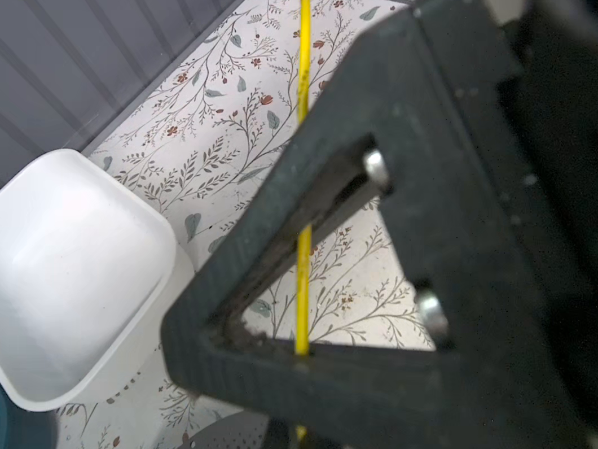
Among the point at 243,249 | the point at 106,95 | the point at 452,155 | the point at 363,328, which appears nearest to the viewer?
the point at 452,155

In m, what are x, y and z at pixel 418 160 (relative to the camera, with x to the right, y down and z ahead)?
(0.017, -0.009, 0.053)

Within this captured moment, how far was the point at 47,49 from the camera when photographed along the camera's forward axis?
44.2 cm

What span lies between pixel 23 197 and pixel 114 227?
0.332 ft

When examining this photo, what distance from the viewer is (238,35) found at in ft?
1.769

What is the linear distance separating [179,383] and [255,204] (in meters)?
0.043

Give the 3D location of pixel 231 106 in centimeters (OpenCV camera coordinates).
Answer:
(-8.6, -14.3, 47.5)

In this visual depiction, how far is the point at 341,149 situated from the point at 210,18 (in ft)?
2.092

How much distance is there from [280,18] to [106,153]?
301mm

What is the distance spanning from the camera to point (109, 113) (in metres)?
0.541

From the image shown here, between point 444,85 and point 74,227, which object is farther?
point 74,227

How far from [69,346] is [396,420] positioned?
40.1cm

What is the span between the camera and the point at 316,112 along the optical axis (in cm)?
6.3

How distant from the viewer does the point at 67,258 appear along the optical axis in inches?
16.64

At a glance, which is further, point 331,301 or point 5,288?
point 5,288

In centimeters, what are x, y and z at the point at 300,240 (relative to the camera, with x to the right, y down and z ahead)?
(0.0, 0.3, 8.5)

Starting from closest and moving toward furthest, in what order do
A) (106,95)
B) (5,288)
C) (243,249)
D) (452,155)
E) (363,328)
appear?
(452,155) → (243,249) → (363,328) → (5,288) → (106,95)

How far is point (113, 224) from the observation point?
0.431 m

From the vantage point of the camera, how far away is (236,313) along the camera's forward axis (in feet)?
0.303

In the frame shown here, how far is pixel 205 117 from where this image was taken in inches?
18.81

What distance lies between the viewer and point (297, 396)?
0.229ft

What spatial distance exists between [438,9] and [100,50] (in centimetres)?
55.8

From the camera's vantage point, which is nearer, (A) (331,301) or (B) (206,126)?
(A) (331,301)
